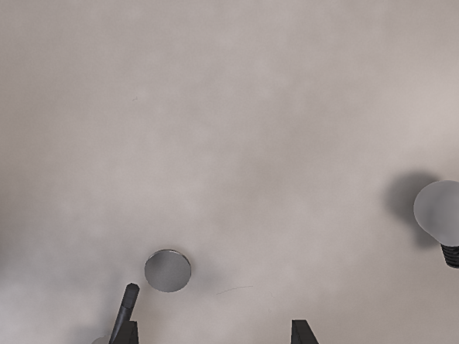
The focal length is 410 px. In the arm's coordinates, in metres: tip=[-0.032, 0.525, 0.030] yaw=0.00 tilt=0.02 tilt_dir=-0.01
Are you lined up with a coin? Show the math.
Coin: at (167, 270)
Where the gripper would land: (212, 284)
Error right in the picture ≈ -0.022 m
Error up in the picture ≈ 0.009 m
Picture right, in the arm's axes = (cos(yaw), sin(yaw)) = (cos(0.00), sin(0.00)) = (1.000, 0.000)
Picture up, in the arm's axes = (-sin(yaw), cos(yaw)) = (0.000, 1.000)
Move = error right × picture right + error up × picture up = -0.022 × (1.000, 0.000) + 0.009 × (0.000, 1.000) = (-0.022, 0.009) m
Goal = tip + move = (-0.032, 0.525) + (-0.022, 0.009) = (-0.054, 0.534) m
Length of the move = √((-0.022)² + 0.009²) = 0.024 m
Lined up (within 0.02 m)? 0.024 ≥ 0.02, so no
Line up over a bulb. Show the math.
Bulb: at (450, 219)
Where the gripper would land: (212, 284)
Error right in the picture ≈ 0.095 m
Error up in the picture ≈ 0.042 m
Picture right, in the arm's axes = (cos(yaw), sin(yaw)) = (cos(0.00), sin(0.00)) = (1.000, 0.000)
Picture up, in the arm's axes = (-sin(yaw), cos(yaw)) = (0.000, 1.000)
Move = error right × picture right + error up × picture up = 0.095 × (1.000, 0.000) + 0.042 × (0.000, 1.000) = (0.095, 0.042) m
Goal = tip + move = (-0.032, 0.525) + (0.095, 0.042) = (0.063, 0.567) m
Length of the move = √(0.095² + 0.042²) = 0.104 m
Lined up already (within 0.02 m)? 0.104 ≥ 0.02, so no
